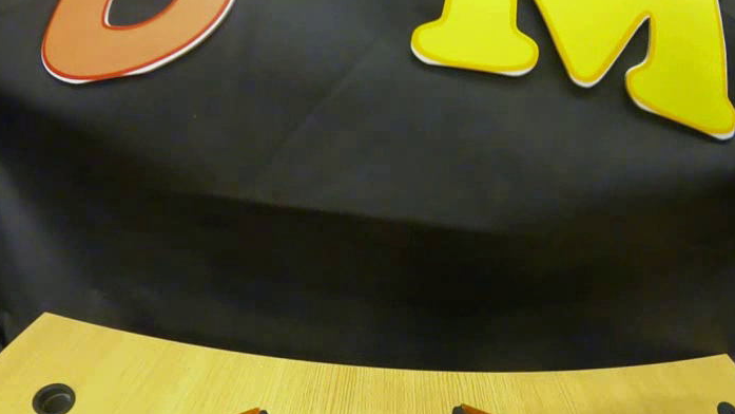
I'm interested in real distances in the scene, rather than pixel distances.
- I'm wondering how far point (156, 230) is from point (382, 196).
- ~22.7cm
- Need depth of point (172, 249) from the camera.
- ~29.9cm
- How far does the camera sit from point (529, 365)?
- ~30.4cm
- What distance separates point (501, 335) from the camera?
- ~29.8cm
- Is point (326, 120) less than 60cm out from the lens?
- Yes
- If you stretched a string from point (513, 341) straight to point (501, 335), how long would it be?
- ~1.8cm
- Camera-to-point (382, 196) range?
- ~27.2cm
